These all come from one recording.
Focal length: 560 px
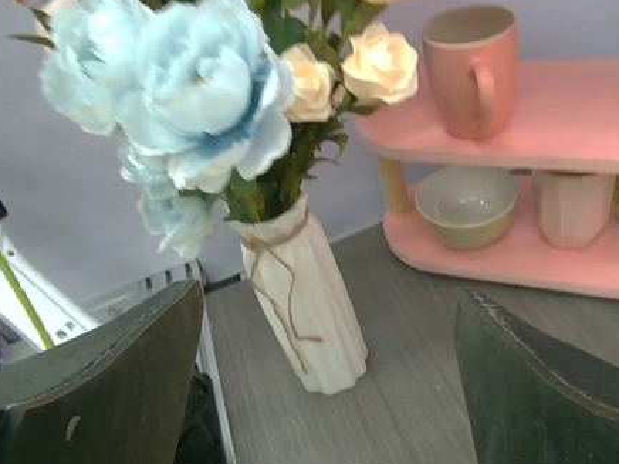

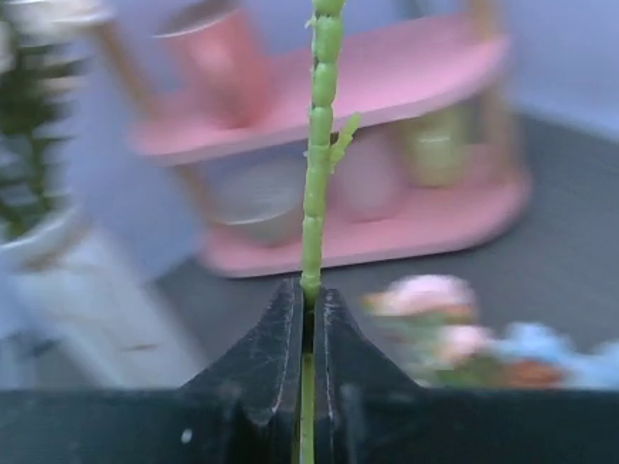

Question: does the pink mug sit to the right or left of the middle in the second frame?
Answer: left

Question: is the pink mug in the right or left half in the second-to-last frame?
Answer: right

